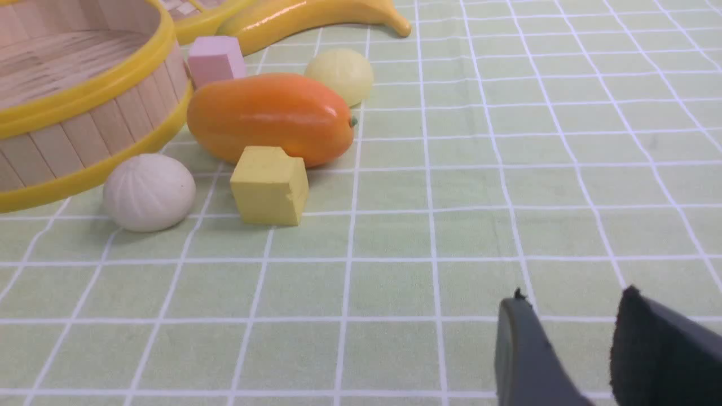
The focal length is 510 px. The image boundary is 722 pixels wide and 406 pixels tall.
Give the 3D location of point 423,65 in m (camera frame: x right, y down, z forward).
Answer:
(0.045, -0.129, 0.447)

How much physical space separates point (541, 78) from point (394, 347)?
275mm

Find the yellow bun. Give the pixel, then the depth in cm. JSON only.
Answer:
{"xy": [340, 75], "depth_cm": 38.6}

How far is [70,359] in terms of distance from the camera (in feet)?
0.836

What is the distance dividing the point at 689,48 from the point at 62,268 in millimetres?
505

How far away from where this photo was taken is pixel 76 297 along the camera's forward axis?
0.926ft

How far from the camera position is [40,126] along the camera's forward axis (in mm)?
310

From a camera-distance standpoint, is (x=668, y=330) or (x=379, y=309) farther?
(x=379, y=309)

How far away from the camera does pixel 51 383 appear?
0.246 metres

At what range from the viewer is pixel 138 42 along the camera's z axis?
0.448 metres

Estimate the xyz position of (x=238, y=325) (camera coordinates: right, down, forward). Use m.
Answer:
(-0.069, 0.058, 0.263)

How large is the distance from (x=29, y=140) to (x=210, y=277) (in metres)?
0.145

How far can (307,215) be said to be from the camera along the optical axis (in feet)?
1.045

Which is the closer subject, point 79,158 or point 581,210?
point 581,210

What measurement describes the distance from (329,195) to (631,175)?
193mm

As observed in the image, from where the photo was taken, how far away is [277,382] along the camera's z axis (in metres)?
0.239

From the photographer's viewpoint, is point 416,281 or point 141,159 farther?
point 141,159

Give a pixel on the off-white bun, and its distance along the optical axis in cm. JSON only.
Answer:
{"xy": [149, 192], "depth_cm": 29.7}

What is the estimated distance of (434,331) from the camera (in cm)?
25.4
